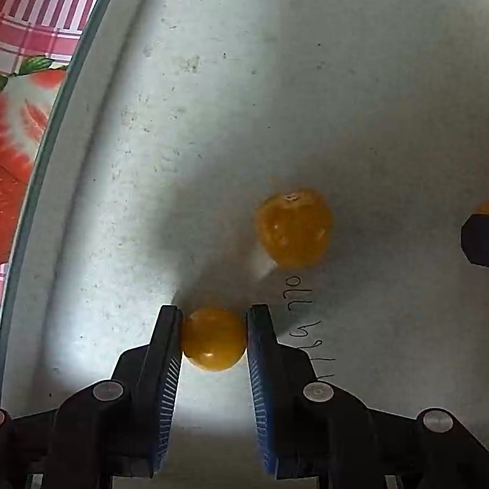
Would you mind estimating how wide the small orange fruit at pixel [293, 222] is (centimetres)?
Approximately 2.4 cm

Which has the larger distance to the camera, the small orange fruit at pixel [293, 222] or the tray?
The tray

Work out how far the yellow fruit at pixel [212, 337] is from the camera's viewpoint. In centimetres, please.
Approximately 11.4 cm

